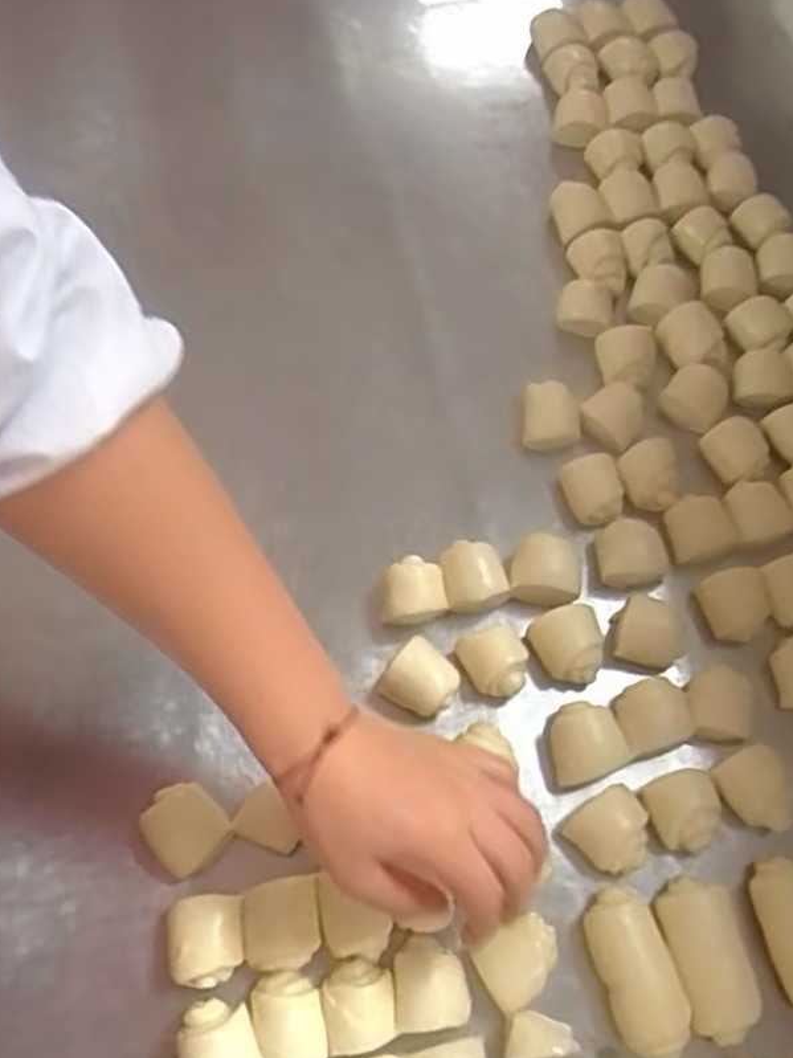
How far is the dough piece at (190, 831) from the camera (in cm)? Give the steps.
Edge pixels: (158, 791), (211, 863)
Real span ≈ 4.9 cm
Span in pixels = sqrt((211 - 158)^2 + (863 - 791)^2) = 89 px
Focal length ≈ 870 px
Depth = focal length * real span / span in pixels = 870 * 4.9 / 89 = 47.9 cm
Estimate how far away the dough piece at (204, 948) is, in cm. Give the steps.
Edge pixels: (203, 894), (203, 990)
Real span ≈ 4.9 cm
Span in pixels = 990 - 894 = 96 px
Depth = focal length * real span / span in pixels = 870 * 4.9 / 96 = 44.4 cm
